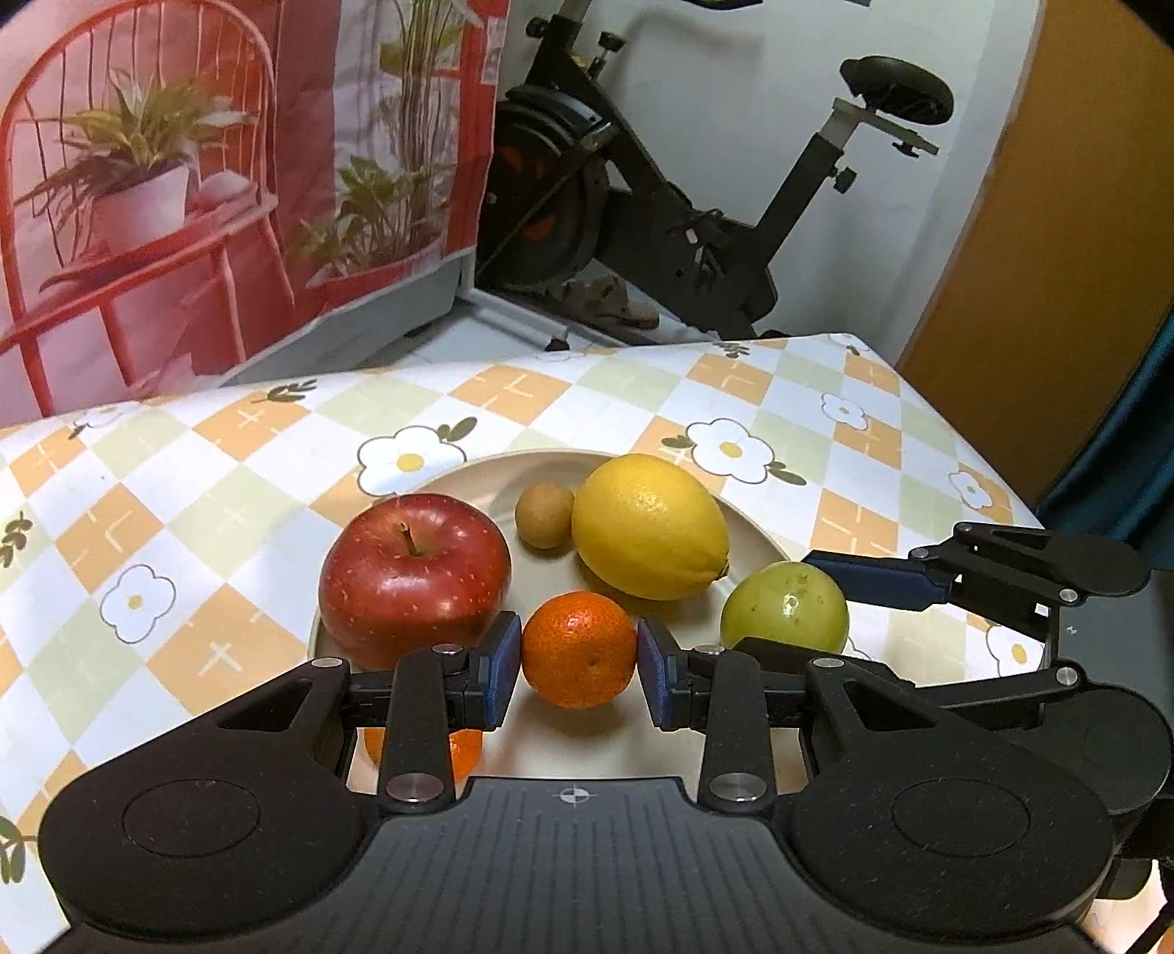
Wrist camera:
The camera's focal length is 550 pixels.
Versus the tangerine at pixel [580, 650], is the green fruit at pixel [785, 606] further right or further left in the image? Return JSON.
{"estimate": "right"}
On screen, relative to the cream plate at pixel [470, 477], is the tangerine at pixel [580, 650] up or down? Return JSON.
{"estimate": "down"}
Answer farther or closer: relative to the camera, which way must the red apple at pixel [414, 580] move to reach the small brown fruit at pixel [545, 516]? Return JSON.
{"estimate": "farther"}
